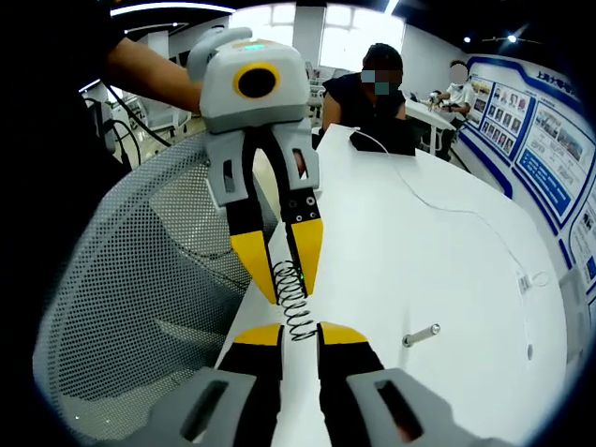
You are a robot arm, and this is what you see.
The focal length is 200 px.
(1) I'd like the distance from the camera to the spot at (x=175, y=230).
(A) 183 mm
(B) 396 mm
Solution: (A)
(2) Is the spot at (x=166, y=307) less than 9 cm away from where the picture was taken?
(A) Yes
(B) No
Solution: (B)
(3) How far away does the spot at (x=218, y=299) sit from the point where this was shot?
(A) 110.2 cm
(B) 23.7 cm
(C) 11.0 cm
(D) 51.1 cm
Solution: (B)
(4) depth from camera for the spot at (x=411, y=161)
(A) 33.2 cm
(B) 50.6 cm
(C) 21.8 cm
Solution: (B)
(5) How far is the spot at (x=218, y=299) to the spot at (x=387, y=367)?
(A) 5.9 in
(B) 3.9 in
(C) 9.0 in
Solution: (C)
